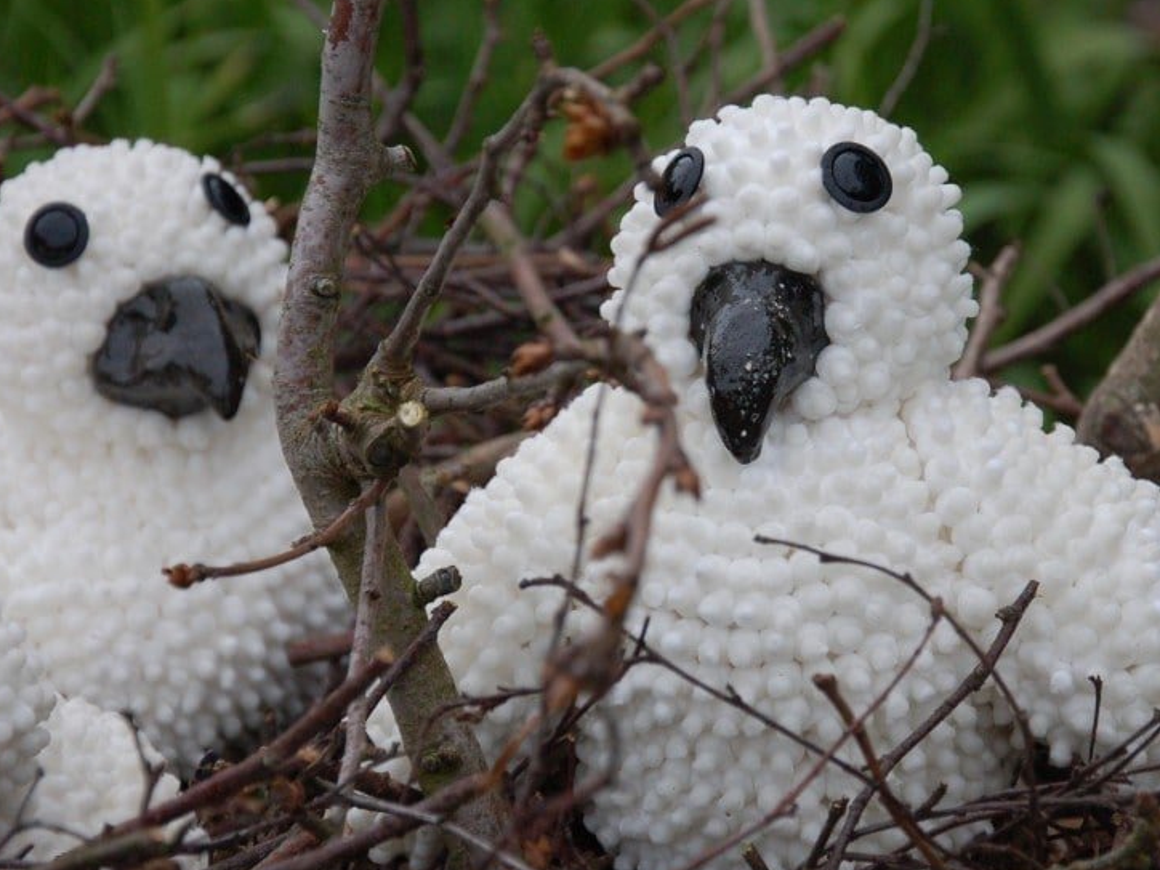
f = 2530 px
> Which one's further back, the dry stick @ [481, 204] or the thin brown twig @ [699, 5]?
the thin brown twig
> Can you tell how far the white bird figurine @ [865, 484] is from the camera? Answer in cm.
62.3 centimetres
